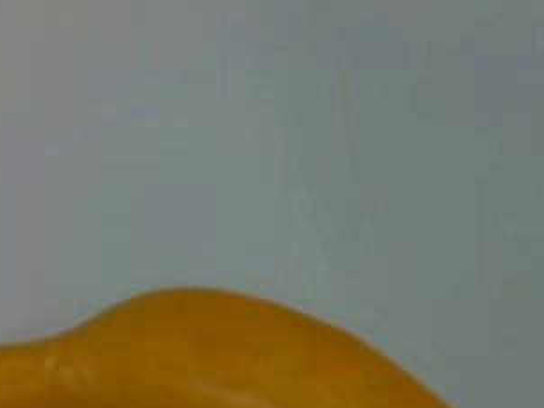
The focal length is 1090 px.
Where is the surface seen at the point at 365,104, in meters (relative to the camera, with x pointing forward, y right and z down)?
(0.302, 0.026, -0.027)

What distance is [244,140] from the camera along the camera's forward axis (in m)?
0.284

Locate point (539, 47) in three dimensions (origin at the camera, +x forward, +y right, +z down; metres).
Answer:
(0.329, 0.079, -0.046)

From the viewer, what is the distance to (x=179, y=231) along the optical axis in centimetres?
26.0

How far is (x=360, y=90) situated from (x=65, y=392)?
0.134 metres

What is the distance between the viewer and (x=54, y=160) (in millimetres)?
265

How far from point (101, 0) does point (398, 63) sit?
8.4 centimetres

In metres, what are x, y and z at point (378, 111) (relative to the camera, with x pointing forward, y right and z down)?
(0.302, 0.029, -0.025)

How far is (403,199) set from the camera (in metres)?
0.285

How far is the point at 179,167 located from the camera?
0.274m

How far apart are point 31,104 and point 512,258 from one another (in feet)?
0.420

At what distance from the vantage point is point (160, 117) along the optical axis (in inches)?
11.11

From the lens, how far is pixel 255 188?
0.275 meters

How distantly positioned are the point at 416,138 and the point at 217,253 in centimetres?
7.2

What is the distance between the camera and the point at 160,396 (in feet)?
0.666

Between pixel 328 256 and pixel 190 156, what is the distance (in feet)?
0.144

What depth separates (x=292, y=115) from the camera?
29.4 centimetres

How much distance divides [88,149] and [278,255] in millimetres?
54
